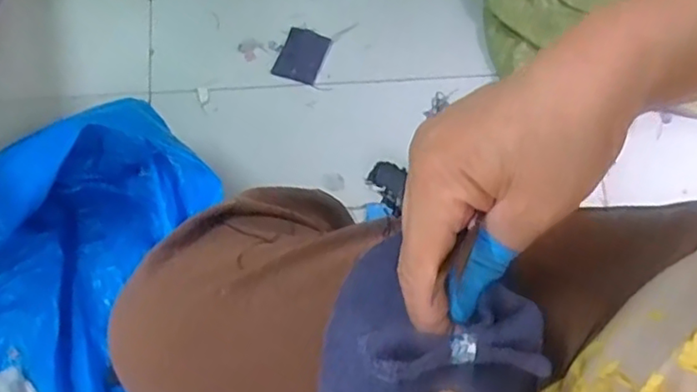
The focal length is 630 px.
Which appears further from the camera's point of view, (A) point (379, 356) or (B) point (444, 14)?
(B) point (444, 14)

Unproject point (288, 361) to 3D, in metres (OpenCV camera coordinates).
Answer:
(-0.030, 0.083, 0.315)

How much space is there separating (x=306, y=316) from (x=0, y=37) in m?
0.798

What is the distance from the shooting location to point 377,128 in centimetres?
86.8

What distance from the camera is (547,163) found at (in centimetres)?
23.3

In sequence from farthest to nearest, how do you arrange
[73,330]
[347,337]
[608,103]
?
1. [73,330]
2. [347,337]
3. [608,103]

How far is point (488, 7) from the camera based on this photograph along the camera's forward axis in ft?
2.986

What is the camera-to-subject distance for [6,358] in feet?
2.489

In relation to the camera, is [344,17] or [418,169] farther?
[344,17]

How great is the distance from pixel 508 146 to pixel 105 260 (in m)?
0.682

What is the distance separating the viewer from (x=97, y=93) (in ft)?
2.883

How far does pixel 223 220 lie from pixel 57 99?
1.975ft

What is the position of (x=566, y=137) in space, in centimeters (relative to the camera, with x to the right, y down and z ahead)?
(8.0, -2.2, 23.0)

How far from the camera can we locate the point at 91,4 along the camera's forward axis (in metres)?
0.904

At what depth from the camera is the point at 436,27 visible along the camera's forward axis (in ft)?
2.994

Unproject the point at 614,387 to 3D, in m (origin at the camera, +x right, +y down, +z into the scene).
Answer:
(0.115, 0.083, 0.272)

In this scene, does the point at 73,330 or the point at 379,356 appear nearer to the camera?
the point at 379,356

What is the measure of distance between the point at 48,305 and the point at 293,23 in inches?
19.77

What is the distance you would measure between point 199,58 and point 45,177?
0.300 metres

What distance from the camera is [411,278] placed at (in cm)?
25.1

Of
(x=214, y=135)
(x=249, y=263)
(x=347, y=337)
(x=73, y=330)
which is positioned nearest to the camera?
(x=347, y=337)

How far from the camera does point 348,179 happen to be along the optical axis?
0.845m

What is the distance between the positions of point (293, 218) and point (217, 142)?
44.9cm
